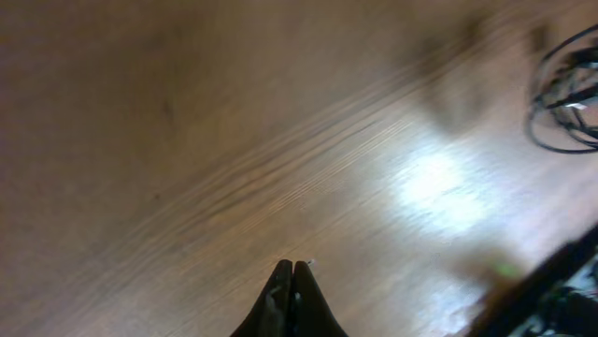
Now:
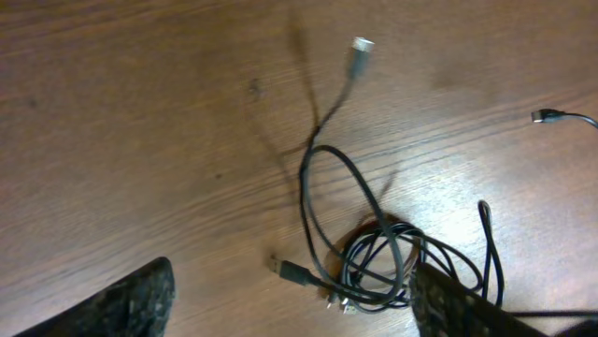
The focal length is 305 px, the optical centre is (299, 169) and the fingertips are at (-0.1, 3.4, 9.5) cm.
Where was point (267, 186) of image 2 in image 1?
[207, 194]
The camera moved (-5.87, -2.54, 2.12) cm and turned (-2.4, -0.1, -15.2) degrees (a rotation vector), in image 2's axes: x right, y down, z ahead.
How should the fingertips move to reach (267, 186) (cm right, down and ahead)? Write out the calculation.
In image 1: (207, 194)
Lens distortion: small
Corrected for the turn = (207, 194) rotated by (2.4, 0.1, 15.2) degrees = (206, 156)
Disparity in x = 206 - 267 = -61 px
Pixels from centre = 206 - 299 = -93 px
Depth = (focal length * move right - pixels from centre * move ahead) / disparity = (305 * (-5.87) - (-93) * 2.12) / (-61) = (-1790.35 - (-197.16)) / (-61) = -1593.19 / (-61) = 26.1 cm
Right of the camera = (x - centre x) * depth / focal length = (267 - 299) * 26.1 / 305 = -2.7 cm
Down from the camera = (y - centre y) * depth / focal length = (186 - 169) * 26.1 / 305 = 1.5 cm
From the fingertips = (right, down, depth) - fingertips = (-2.7, 1.5, 26.1) - (-0.1, 3.4, 9.5) = (-2.6, -1.9, 16.6) cm
Between the fingers? no
